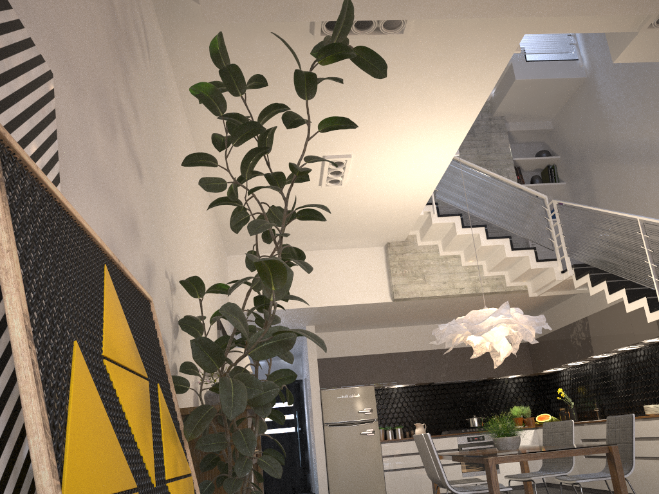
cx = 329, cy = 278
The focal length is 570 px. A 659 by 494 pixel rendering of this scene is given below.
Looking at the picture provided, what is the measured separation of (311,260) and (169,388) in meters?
5.69

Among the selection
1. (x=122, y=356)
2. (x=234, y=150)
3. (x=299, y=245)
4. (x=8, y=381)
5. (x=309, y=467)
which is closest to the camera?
(x=8, y=381)

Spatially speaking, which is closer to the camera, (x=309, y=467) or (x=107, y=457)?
(x=107, y=457)

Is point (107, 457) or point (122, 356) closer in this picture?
point (107, 457)

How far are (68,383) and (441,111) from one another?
432cm

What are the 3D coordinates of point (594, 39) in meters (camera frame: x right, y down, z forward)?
(3.58, -3.22, 7.69)

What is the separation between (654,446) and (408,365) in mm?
3878

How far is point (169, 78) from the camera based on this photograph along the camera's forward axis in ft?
12.8

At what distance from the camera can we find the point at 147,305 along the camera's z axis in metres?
2.43

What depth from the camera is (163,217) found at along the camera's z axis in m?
3.35

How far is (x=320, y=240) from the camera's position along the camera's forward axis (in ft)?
25.2

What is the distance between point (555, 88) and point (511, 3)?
5.15 m

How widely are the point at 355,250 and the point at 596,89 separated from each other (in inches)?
155

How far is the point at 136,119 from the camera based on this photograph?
2.78 m

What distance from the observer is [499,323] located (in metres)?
4.94

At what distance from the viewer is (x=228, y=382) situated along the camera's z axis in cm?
213

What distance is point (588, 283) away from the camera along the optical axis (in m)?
6.60

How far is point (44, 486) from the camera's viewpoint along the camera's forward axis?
94 cm

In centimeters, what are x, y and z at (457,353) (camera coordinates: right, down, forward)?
(210, 124, 937)

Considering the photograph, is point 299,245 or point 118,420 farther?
point 299,245

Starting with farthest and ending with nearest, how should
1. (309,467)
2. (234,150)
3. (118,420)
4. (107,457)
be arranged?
1. (309,467)
2. (234,150)
3. (118,420)
4. (107,457)

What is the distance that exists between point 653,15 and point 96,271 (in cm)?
406

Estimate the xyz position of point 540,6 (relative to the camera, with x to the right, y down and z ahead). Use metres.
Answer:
(1.33, -1.72, 3.59)
